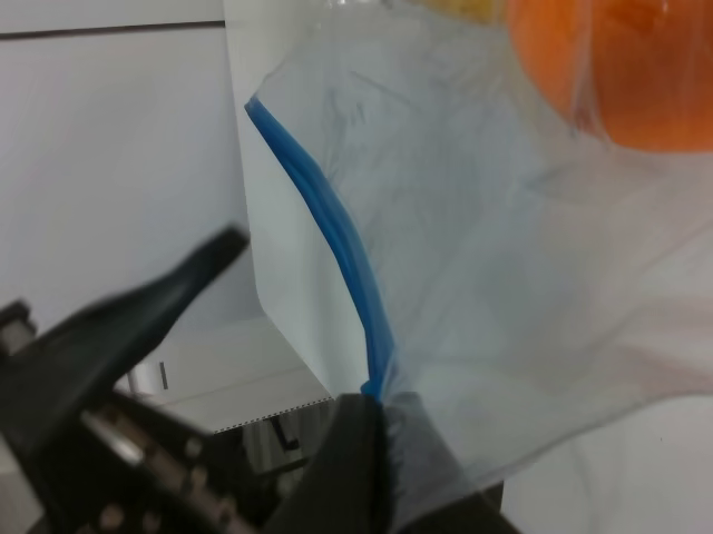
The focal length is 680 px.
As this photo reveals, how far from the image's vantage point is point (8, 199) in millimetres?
783

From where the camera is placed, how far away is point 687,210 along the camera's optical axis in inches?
9.50

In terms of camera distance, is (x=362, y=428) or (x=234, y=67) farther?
(x=234, y=67)

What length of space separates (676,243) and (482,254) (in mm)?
118

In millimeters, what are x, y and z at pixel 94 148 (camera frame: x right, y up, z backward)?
(-305, 138, -788)

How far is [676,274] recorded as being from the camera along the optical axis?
253mm

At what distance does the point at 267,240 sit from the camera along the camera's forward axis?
0.78 metres

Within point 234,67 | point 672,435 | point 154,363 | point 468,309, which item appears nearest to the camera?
point 672,435

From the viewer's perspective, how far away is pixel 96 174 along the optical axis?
2.628ft

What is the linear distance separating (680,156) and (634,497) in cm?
14.3

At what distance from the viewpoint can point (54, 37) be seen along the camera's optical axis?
0.73 meters

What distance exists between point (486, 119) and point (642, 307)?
12.3 centimetres

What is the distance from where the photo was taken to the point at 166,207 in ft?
2.79

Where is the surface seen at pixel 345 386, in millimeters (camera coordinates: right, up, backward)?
(-12, -107, -612)

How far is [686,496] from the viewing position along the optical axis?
25.9 centimetres

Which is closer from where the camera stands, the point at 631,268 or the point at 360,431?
the point at 360,431

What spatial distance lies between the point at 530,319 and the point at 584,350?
0.03 meters

